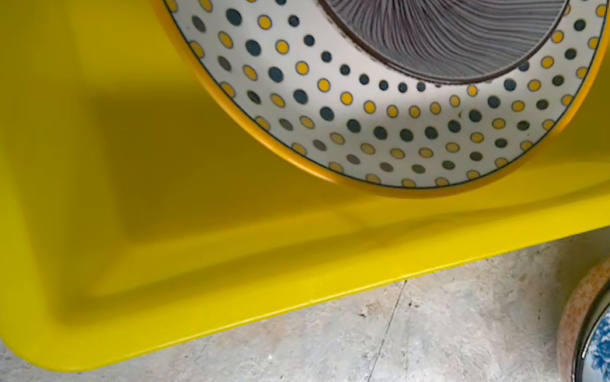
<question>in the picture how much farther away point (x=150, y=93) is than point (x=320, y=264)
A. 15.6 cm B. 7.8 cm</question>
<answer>B</answer>
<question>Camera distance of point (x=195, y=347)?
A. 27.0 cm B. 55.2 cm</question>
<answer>A</answer>
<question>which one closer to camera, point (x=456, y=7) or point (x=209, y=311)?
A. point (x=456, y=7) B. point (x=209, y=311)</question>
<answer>B</answer>
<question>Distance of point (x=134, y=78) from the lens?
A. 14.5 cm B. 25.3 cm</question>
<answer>B</answer>
